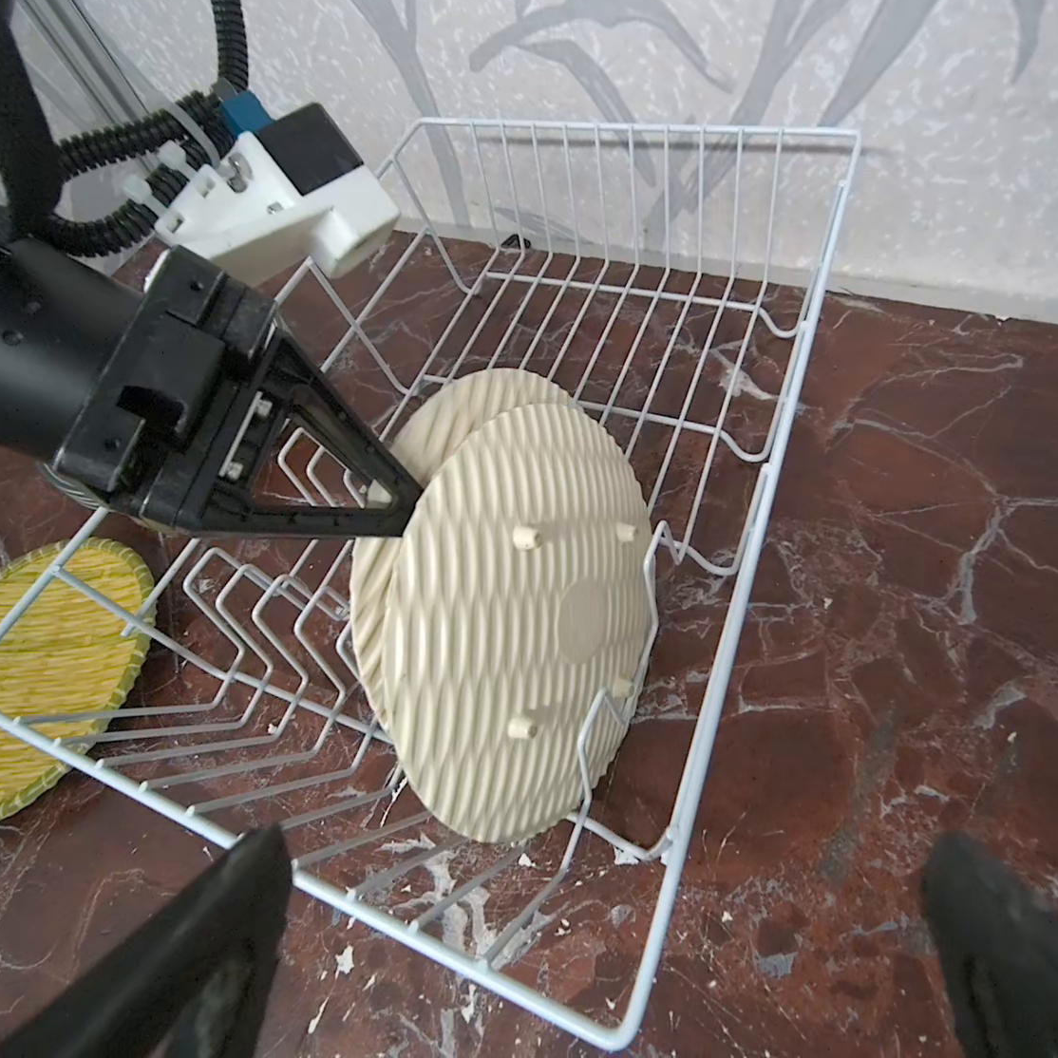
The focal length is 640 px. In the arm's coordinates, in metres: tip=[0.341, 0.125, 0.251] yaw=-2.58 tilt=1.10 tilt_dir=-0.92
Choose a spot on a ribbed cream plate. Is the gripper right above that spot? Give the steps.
Ribbed cream plate: pixel (527, 628)
Where the gripper would land: (673, 931)
Offset right in the image ≈ -0.053 m
Offset up in the image ≈ 0.096 m
Image right, in the arm's axes = (cos(yaw), sin(yaw)) = (cos(-2.58), sin(-2.58)) = (-0.846, -0.533)
Image up, in the arm's axes = (-sin(yaw), cos(yaw)) = (0.533, -0.846)
Move = offset right * image right + offset up * image up = -0.053 * (-0.846, -0.533) + 0.096 * (0.533, -0.846) = (0.096, -0.053) m
New position = tip + move = (0.341, 0.125) + (0.096, -0.053) = (0.437, 0.072) m
Length of the move = sqrt(0.096^2 + (-0.053)^2) = 0.110 m
Lined up (within 0.02 m)? 0.110 >= 0.02, so no
